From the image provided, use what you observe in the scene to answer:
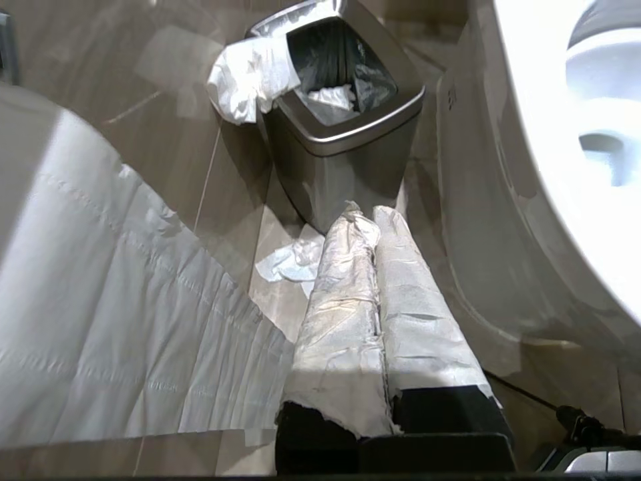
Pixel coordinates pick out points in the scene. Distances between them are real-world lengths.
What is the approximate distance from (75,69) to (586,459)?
55.3 centimetres

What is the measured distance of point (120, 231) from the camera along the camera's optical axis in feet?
0.561

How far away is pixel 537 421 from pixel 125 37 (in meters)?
0.734

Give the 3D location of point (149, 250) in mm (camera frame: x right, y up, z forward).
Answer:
(-76, -5, 194)

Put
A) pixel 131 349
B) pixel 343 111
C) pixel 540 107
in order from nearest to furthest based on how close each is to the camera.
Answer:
1. pixel 131 349
2. pixel 540 107
3. pixel 343 111

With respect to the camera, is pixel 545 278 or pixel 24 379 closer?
pixel 24 379

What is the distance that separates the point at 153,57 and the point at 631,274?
0.418 meters

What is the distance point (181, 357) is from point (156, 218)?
8.3 centimetres

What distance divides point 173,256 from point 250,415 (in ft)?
0.770

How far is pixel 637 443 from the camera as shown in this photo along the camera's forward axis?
0.434 m

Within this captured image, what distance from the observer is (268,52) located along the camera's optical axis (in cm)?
53.2

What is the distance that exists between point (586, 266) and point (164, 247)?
0.296m

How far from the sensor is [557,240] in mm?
344

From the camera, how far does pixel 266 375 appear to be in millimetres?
427

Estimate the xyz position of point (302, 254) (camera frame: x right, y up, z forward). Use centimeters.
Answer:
(-3.2, -2.6, 78.4)

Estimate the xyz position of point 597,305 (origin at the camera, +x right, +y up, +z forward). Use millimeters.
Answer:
(215, -51, 331)

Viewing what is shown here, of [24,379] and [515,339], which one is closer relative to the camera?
[24,379]

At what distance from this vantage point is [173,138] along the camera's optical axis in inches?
16.83

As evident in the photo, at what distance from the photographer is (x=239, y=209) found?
2.233ft

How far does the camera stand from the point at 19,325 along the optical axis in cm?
12.4

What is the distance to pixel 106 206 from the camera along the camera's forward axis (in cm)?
16.2

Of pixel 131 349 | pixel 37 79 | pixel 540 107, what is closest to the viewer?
pixel 131 349

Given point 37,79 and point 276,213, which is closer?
point 37,79
